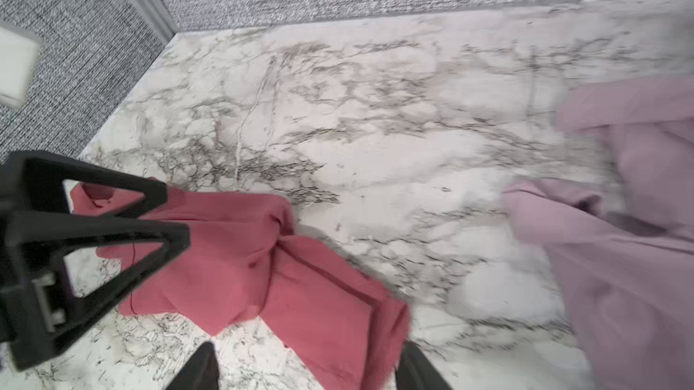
- left or right for the cloth at pixel (249, 270)
Answer in JSON.
- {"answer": "left"}
- left or right for the fabric at pixel (666, 278)
Answer in JSON.
- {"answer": "right"}
- How far must the jaws travel forward to reach the level of the cloth at pixel (249, 270), in cm? Answer in JSON.
- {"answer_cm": 15.3}
- How much more forward travel do the fingers need to be level with the fabric at pixel (666, 278), in cm? Answer in JSON.
- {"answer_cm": 7.5}
